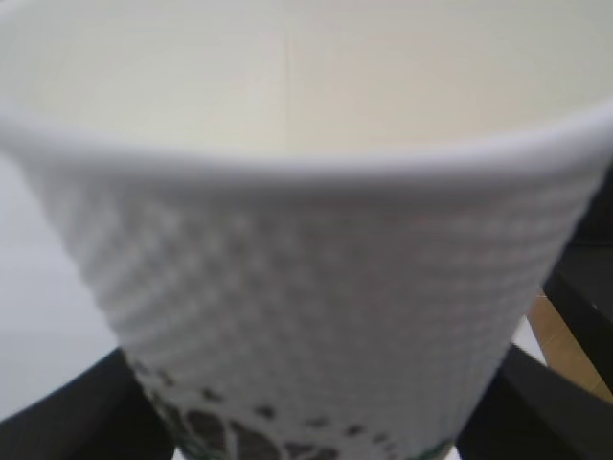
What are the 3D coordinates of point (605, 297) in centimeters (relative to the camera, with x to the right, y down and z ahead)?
(21.3, 5.9, 33.9)

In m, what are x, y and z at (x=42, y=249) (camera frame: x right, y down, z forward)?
(-0.219, 0.029, 0.393)

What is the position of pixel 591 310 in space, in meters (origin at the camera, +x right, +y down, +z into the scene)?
(0.198, 0.067, 0.331)

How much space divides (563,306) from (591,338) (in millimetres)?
28

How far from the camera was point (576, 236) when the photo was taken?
0.390 meters

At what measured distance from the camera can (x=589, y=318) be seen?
12.94 inches

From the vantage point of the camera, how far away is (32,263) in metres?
0.379

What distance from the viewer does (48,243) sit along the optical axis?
40.2cm

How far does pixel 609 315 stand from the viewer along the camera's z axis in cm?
32.6

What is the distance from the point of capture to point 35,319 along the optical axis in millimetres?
327

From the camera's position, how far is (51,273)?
14.45 inches

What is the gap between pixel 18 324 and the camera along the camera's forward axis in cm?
32.6

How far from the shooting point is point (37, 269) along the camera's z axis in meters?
0.372

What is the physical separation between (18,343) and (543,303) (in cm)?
36.4

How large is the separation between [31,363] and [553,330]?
13.52 inches
